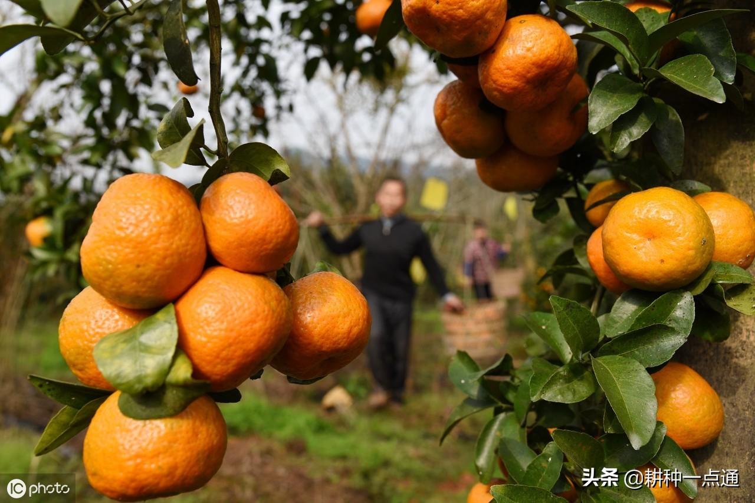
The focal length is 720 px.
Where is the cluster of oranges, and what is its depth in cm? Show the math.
Pixel: (208, 318)
Edge pixels: (115, 497), (263, 180)
Apparent size = sqrt((263 - 115)^2 + (497 - 180)^2) = 350 px
Real size ≈ 17.5 cm
Depth = focal length * real size / apparent size = 720 * 17.5 / 350 = 36.0 cm
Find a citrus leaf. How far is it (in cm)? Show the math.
Pixel: (140, 352)
Edge pixels: (108, 381), (175, 321)
Apparent size = sqrt((175 - 108)^2 + (381 - 321)^2) = 90 px
Real size ≈ 4.2 cm
Depth = focal length * real size / apparent size = 720 * 4.2 / 90 = 33.6 cm
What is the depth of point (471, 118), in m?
0.505
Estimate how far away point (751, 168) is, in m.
0.493
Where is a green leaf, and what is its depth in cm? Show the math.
Pixel: (685, 26)
Edge pixels: (649, 42), (748, 10)
Apparent size = sqrt((748 - 649)^2 + (42 - 10)^2) = 104 px
Real size ≈ 6.4 cm
Depth = focal length * real size / apparent size = 720 * 6.4 / 104 = 44.3 cm
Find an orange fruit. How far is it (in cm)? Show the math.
Pixel: (153, 450)
Edge pixels: (84, 460), (226, 440)
Apparent size = sqrt((226 - 84)^2 + (460 - 440)^2) = 143 px
Real size ≈ 7.0 cm
Depth = focal length * real size / apparent size = 720 * 7.0 / 143 = 35.2 cm
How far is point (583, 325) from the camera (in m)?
0.456
